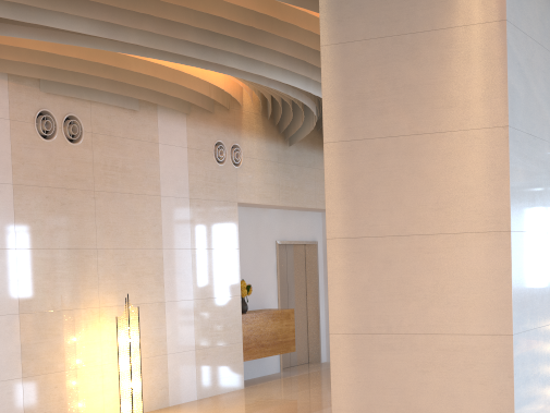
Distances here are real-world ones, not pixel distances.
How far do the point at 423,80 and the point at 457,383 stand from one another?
1891 millimetres

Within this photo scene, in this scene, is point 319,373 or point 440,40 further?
point 319,373

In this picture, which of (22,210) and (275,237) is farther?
(275,237)

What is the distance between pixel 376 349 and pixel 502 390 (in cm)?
87

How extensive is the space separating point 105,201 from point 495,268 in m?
6.34

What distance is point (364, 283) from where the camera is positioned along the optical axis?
621 centimetres

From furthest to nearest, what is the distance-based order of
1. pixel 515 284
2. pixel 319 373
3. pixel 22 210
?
1. pixel 319 373
2. pixel 22 210
3. pixel 515 284

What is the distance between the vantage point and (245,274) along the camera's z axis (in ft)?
47.9

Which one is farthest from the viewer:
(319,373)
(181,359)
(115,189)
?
(319,373)

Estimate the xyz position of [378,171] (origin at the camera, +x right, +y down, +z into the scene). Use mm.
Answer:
(661, -221, 6188)

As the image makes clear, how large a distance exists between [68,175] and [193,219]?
2.32 m

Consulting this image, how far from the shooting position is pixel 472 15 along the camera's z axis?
5914 millimetres

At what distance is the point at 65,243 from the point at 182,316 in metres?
2.24

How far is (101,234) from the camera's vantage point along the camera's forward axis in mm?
11100

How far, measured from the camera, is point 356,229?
625cm

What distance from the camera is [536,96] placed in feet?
20.8

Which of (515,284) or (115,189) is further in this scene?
(115,189)

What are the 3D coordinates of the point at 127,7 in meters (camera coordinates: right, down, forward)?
(-1.09, -1.48, 7.59)

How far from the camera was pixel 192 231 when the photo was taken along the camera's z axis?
12.6 metres

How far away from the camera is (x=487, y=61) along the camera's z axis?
585 centimetres

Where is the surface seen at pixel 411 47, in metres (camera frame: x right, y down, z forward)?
(0.85, -0.98, 6.11)

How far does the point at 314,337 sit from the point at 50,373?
23.0ft

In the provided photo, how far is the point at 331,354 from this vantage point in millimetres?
6305
